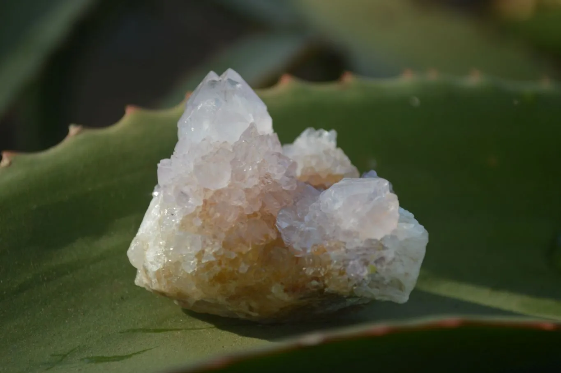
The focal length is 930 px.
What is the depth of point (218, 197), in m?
0.149
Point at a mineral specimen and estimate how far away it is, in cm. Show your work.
Location: (268, 217)
Edge pixels: (158, 179), (416, 271)
Span in pixels = √((416 − 158)² + (271 − 179)²) = 274 px
Physical span ≈ 4.4 cm
Distance from the camera = focal length × physical span ÷ span in pixels = 930 × 4.4 ÷ 274 = 14.9 cm
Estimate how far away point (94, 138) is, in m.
0.173
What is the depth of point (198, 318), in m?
0.155
